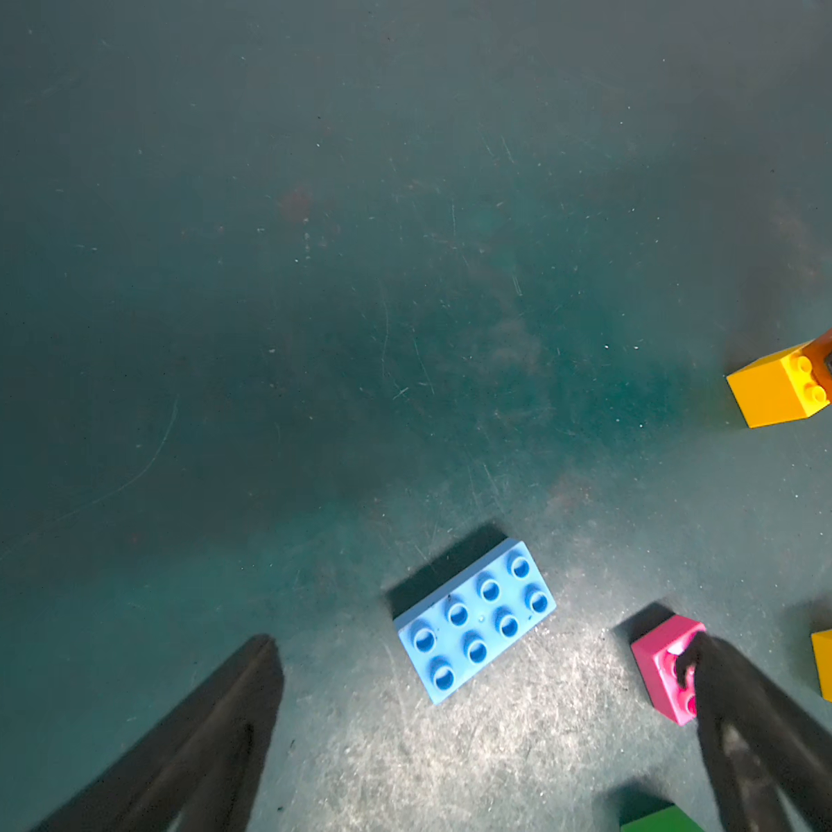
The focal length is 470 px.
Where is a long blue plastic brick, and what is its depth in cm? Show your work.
Pixel: (494, 602)
Opposite edges: (413, 663), (539, 573)
Span in the image = sqrt((539 - 413)**2 + (663 - 573)**2) = 155 px
Real span ~ 6.1 cm
Depth = focal length * real span / span in the image = 470 * 6.1 / 155 = 18.5 cm
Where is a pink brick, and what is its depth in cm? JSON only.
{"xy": [655, 651], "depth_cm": 21.5}
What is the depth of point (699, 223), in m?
0.29
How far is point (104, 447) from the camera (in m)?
0.18
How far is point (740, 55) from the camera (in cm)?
32.8
